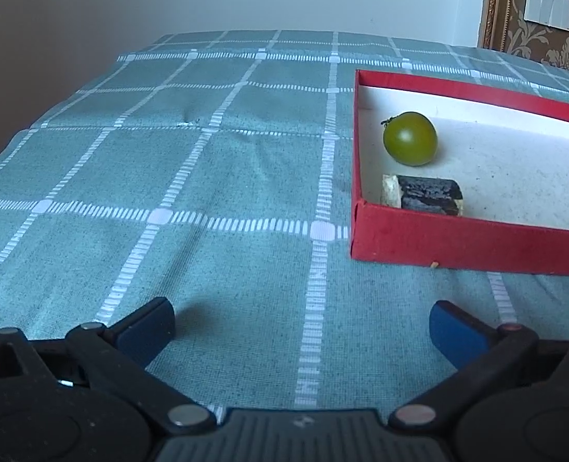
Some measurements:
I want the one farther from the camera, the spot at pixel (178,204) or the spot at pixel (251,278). spot at pixel (178,204)
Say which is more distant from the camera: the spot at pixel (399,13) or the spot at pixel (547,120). spot at pixel (399,13)
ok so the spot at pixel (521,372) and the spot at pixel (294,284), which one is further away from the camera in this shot spot at pixel (294,284)
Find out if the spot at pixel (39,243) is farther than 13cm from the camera yes
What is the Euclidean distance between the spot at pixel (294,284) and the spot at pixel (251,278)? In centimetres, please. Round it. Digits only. 2
